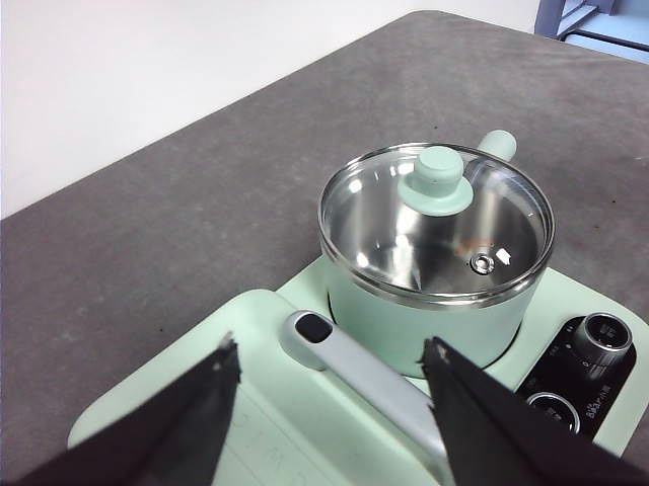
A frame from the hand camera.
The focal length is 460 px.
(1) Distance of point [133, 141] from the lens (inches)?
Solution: It's roughly 25.5 inches from the lens.
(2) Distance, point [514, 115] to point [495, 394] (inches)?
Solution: I get 25.9 inches.
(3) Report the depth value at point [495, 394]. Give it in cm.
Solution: Estimated at 8.9 centimetres.
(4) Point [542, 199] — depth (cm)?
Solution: Somewhere near 31.7 centimetres.
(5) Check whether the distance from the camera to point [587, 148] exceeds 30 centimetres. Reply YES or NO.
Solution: YES.
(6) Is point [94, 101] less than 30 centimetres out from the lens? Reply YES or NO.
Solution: NO.
